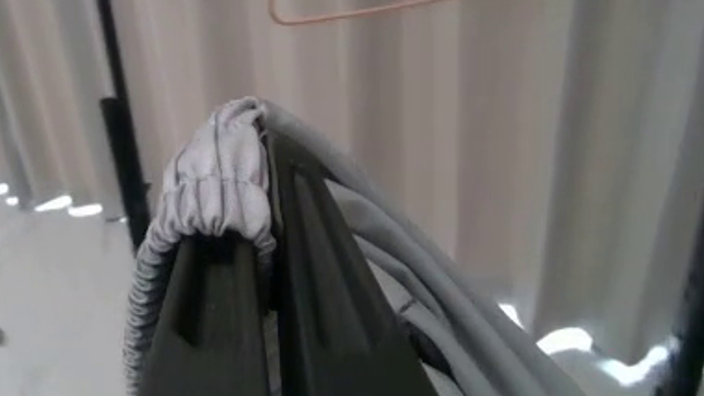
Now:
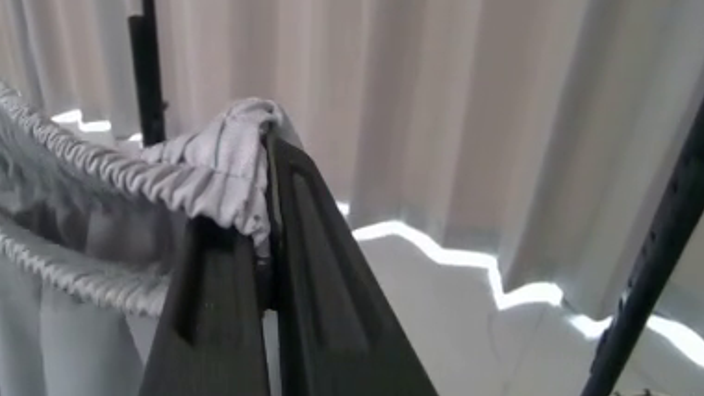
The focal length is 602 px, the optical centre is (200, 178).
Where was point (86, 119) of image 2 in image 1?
[75, 204]
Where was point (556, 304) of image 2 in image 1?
[585, 350]
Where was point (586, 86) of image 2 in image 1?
[579, 119]
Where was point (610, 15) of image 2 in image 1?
[592, 46]
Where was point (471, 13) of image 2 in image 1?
[450, 59]
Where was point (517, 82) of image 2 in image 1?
[508, 123]
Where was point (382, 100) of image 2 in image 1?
[373, 155]
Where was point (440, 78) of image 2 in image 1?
[428, 127]
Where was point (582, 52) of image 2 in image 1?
[570, 86]
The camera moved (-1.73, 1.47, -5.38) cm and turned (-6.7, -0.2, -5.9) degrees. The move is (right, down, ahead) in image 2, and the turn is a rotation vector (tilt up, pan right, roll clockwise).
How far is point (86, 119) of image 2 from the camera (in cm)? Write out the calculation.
Match in image 1: (75, 204)
Lens distortion: small
With the camera's turn undone = (75, 204) rotated by (6.7, 0.2, 5.9) degrees = (78, 121)
Disparity in x = 78 - 86 = -8 px, too small to triangulate
Depth ≈ 221.7 cm
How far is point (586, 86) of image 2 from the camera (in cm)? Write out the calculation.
Match in image 1: (579, 119)
Lens distortion: small
With the camera's turn undone = (579, 119) rotated by (6.7, 0.2, 5.9) degrees = (595, 87)
Disparity in x = 595 - 586 = 9 px, too small to triangulate
Depth ≈ 113.7 cm
